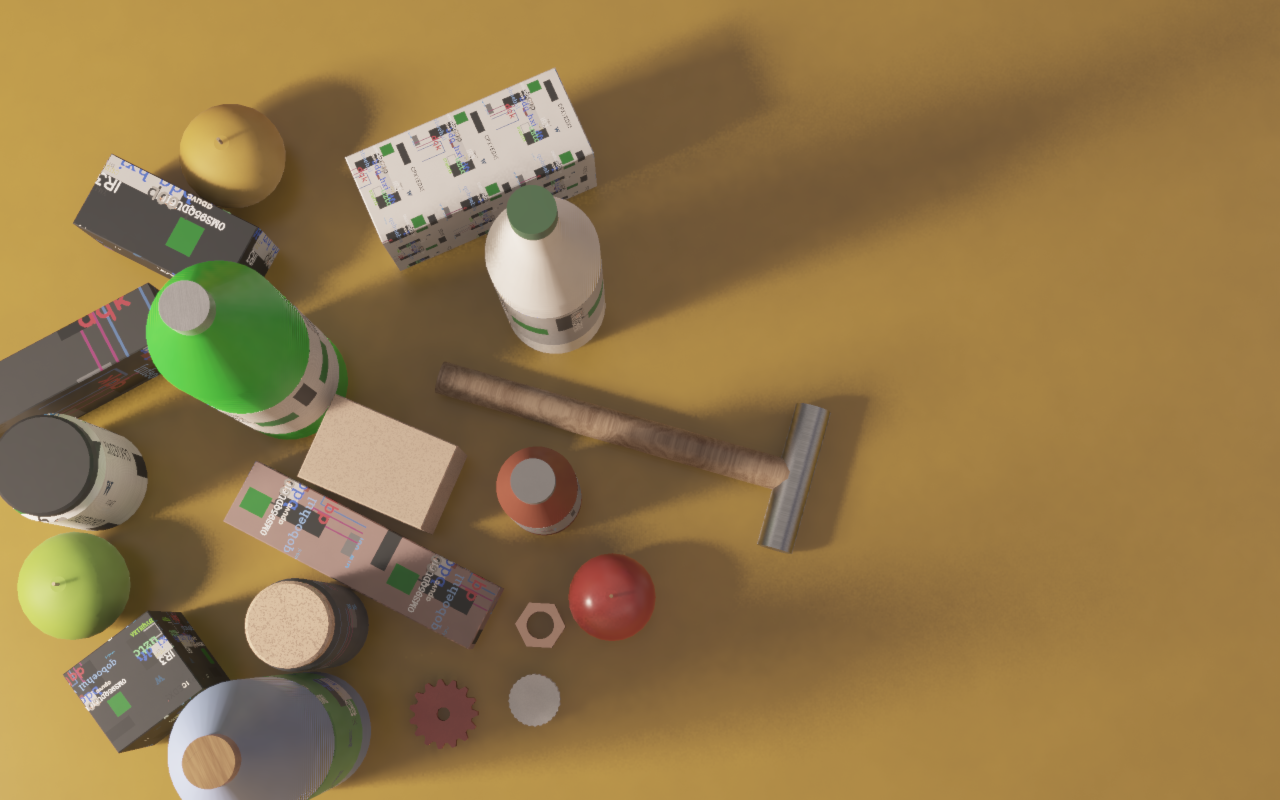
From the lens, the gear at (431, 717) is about 1.28 m away.
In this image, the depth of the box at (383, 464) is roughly 1.24 m.
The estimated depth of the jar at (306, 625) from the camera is 1.15 m.
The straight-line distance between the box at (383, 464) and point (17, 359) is 0.27 m.
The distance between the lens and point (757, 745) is 1.28 m.
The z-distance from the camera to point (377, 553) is 1.26 m.
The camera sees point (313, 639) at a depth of 1.15 m.
